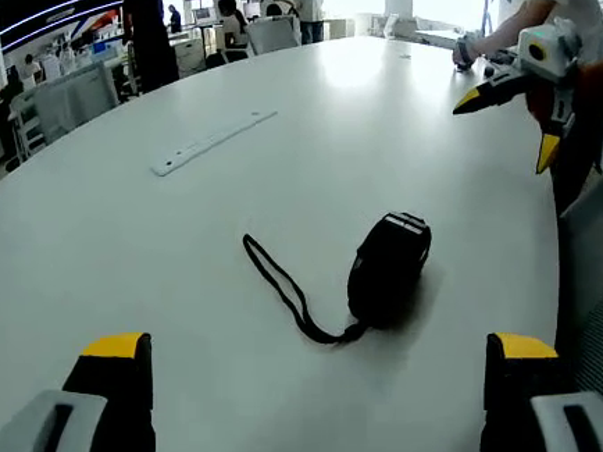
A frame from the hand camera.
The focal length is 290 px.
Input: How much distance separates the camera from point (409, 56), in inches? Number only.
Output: 46.8
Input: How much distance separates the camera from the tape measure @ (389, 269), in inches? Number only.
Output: 8.0
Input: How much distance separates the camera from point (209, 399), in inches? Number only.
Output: 7.8
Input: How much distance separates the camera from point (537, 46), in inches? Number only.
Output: 8.1
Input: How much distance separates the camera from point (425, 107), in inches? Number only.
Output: 24.4
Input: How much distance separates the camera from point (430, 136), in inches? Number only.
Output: 19.7
